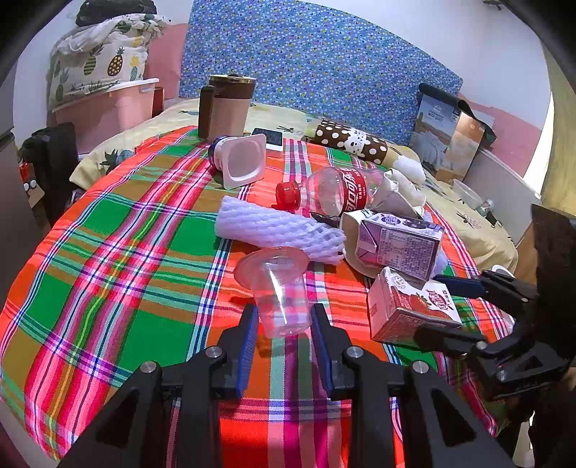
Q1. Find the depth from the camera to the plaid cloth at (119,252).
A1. Looks like 14.8 cm.

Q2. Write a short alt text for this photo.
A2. A black robotic gripper reaches toward a cluttered pile of household items on a brightly striped cloth.

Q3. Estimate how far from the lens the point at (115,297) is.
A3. 12.1 cm.

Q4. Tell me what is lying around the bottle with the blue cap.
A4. The bottle's cap is red, not blue.

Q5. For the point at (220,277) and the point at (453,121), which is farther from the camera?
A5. The point at (453,121) lies farther out.

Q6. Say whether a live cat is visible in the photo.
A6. No, there is no cat in view.

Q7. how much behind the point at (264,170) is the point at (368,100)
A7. 86.5 cm behind.

